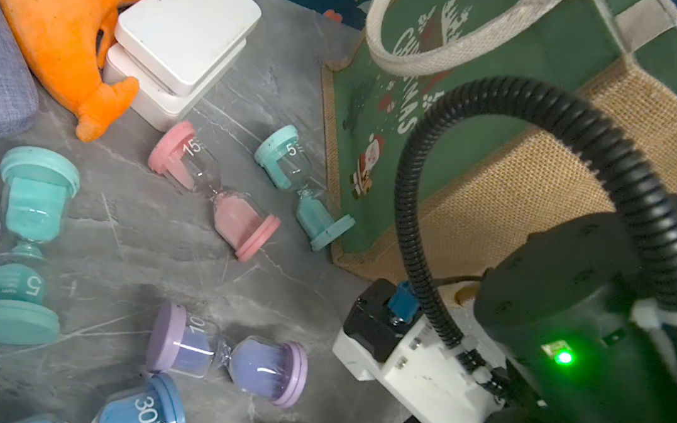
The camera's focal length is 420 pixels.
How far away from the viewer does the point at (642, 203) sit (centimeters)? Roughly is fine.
I'd estimate 12 cm.
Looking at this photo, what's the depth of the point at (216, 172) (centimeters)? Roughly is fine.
Maybe 34 cm.
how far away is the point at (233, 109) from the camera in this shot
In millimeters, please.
The depth is 405 mm.
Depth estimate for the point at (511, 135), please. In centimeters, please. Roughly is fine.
The point at (511, 135) sits about 30 cm away.
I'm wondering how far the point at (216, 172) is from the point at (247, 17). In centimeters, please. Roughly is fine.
Somewhere around 14 cm.
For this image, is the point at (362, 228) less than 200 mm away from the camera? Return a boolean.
false
